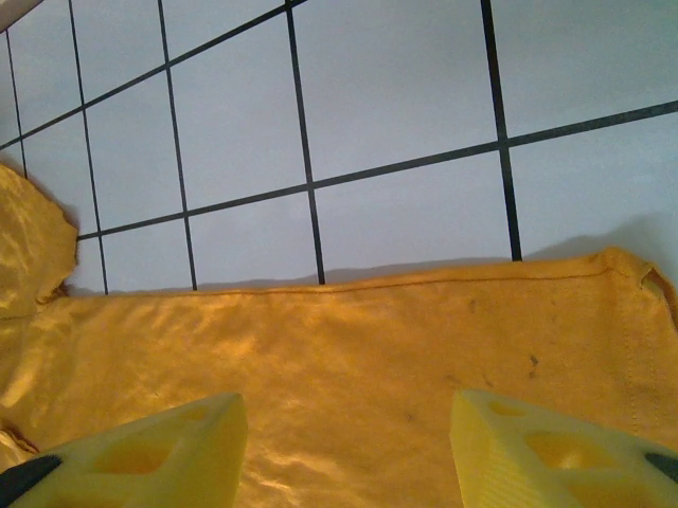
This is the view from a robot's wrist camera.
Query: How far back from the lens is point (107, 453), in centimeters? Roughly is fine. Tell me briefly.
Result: That's 7 centimetres.
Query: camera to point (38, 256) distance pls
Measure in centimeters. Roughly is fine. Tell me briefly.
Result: Around 37 centimetres.
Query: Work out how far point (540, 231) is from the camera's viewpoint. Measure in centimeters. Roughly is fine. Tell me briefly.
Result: Estimated at 17 centimetres.
